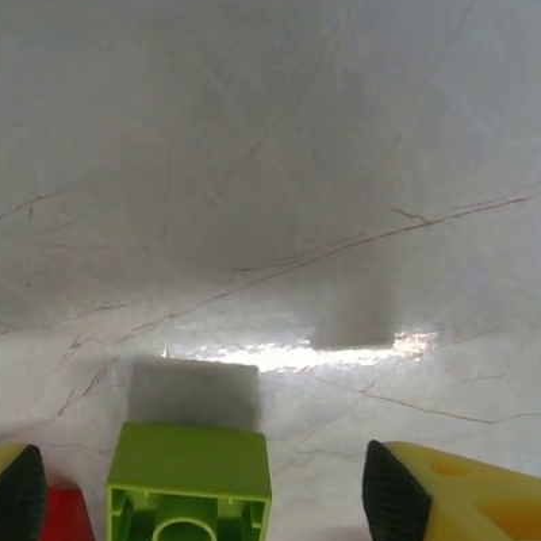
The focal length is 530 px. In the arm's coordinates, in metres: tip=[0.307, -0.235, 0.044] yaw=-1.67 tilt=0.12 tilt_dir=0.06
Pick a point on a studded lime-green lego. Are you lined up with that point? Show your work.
Studded lime-green lego: pixel (188, 511)
Spot straight below the gripper: (204, 389)
Error right in the picture ≈ -0.002 m
Error up in the picture ≈ -0.015 m
Picture right, in the arm's axes = (cos(yaw), sin(yaw)) = (cos(-1.67), sin(-1.67)) = (-0.099, -0.995)
Picture up, in the arm's axes = (-sin(yaw), cos(yaw)) = (0.995, -0.099)
Move = error right · picture right + error up · picture up = -0.002 · (-0.099, -0.995) + (-0.015) · (0.995, -0.099) = (-0.015, 0.003) m
New position = tip + move = (0.307, -0.235) + (-0.015, 0.003) = (0.292, -0.232) m
Distance to move = √((-0.015)² + 0.003²) = 0.015 m
Lined up (within 0.02 m)? 0.015 < 0.02, so yes
